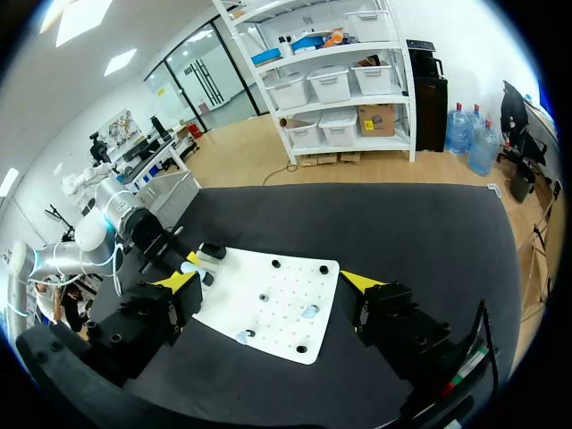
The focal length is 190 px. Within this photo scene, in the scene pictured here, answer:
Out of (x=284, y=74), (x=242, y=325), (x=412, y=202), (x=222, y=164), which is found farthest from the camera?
(x=222, y=164)

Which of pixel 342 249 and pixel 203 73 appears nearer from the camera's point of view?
pixel 342 249

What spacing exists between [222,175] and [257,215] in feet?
6.565

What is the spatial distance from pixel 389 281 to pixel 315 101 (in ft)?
4.644

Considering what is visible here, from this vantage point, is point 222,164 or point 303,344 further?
point 222,164

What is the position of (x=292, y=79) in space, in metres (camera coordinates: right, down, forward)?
(0.135, -0.998, 1.203)

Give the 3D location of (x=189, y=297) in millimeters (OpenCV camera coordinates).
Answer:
(-45, 47, 85)

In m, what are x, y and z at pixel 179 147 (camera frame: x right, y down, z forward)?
(-1.847, -1.191, 3.177)

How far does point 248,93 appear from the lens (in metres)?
3.079

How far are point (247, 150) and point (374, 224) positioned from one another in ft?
7.918

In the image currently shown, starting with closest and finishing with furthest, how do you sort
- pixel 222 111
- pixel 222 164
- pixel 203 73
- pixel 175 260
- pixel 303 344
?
pixel 303 344
pixel 175 260
pixel 222 164
pixel 203 73
pixel 222 111

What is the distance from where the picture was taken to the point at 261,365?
0.199 meters

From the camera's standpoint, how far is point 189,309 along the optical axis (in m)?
0.082

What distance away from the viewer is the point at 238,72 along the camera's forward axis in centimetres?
277.2

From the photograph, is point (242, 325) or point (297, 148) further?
point (297, 148)

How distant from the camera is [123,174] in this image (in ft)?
5.127

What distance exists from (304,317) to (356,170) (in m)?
1.489

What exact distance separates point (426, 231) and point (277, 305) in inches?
10.43

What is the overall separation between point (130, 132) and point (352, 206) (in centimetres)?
470.3

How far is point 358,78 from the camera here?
99.3 centimetres

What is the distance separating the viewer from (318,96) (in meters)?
1.177

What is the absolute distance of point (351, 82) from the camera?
4.022ft

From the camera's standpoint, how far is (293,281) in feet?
0.894
